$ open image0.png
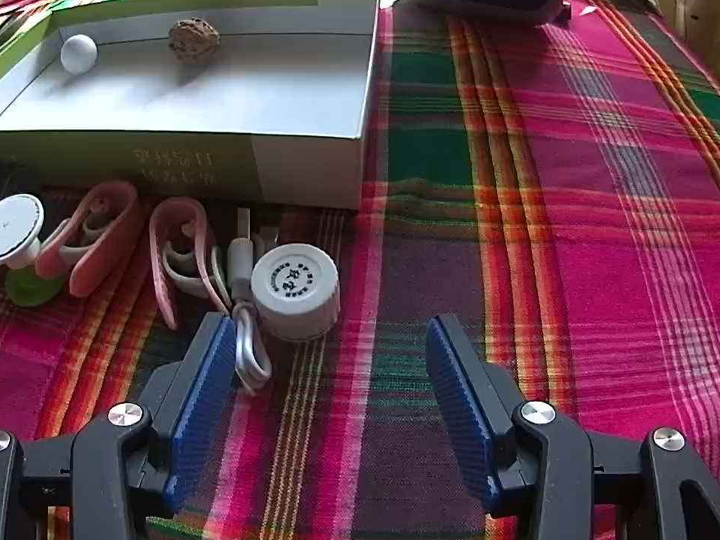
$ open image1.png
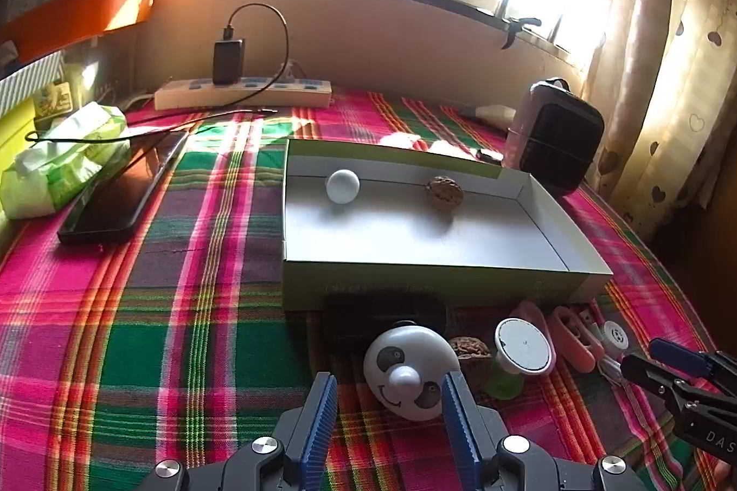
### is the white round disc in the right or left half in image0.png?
left

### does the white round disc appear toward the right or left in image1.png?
right

